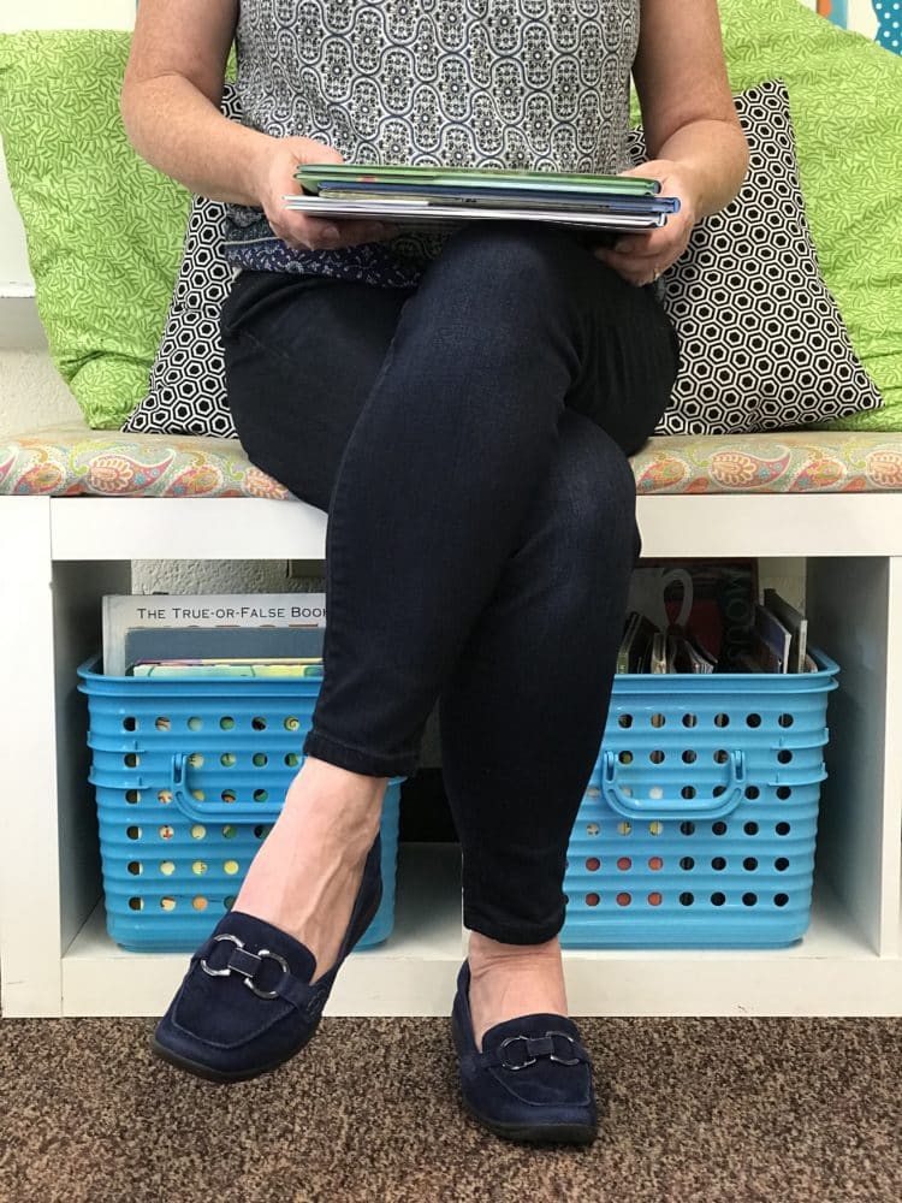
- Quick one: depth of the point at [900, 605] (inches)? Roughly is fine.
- 68 inches.
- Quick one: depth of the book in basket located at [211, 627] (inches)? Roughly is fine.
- 70 inches.
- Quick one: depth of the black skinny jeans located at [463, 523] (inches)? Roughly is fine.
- 54 inches.
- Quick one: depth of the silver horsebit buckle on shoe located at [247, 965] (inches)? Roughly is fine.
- 54 inches.
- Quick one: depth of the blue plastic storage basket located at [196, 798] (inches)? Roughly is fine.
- 69 inches.
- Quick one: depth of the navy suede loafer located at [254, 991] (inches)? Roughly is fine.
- 54 inches.
